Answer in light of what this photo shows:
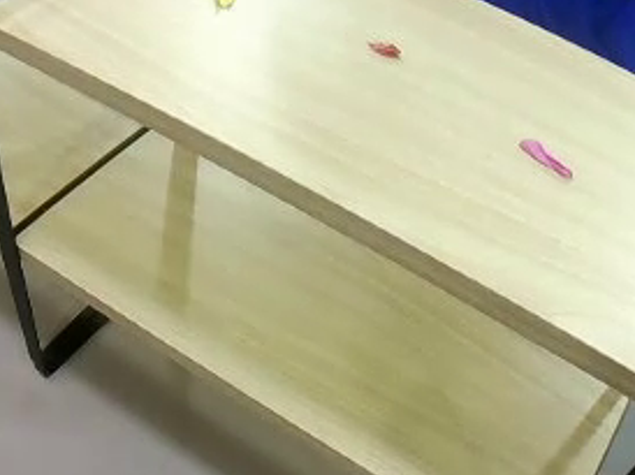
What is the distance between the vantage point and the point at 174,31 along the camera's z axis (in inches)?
16.13

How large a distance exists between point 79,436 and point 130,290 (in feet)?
0.555

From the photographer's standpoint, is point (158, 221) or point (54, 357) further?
point (54, 357)

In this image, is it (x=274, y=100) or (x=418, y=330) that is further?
(x=418, y=330)

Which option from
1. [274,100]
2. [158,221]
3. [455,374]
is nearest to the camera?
[274,100]

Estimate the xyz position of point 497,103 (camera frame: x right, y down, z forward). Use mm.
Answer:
(88, -67, 401)

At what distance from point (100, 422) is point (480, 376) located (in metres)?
0.306

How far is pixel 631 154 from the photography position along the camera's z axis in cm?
39.1

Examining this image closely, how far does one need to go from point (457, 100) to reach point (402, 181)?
6.9cm

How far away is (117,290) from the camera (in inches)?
20.48

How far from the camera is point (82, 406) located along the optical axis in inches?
25.11

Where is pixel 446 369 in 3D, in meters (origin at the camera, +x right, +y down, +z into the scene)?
(0.080, 0.081, 0.506)

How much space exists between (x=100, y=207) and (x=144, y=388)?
169mm

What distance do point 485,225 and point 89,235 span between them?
0.305m

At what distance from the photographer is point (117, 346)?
0.682 m

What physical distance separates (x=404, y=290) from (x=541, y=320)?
0.777 feet

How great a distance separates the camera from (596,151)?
0.387 m

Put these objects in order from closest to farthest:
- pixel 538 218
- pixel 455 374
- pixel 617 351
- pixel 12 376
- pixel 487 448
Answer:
pixel 617 351
pixel 538 218
pixel 487 448
pixel 455 374
pixel 12 376

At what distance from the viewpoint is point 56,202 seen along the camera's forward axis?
57.0 centimetres

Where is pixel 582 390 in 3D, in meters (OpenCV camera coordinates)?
(0.169, 0.096, 0.507)

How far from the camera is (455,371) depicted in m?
0.507

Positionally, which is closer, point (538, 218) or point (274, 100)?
point (538, 218)

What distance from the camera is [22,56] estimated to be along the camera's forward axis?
40.0cm
